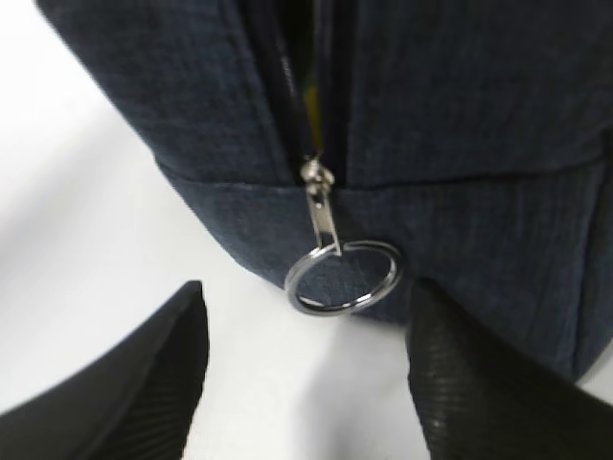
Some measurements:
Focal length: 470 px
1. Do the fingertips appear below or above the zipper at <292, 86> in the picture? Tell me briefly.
The fingertips appear below the zipper at <292, 86> in the picture.
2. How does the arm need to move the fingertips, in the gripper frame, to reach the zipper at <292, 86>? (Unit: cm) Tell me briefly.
Estimate: 0.2 cm to the left, 5.9 cm up and 1.5 cm back.
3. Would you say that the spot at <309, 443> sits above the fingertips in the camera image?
No.
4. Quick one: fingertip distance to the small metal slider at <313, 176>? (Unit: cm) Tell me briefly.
roughly 4.0 cm
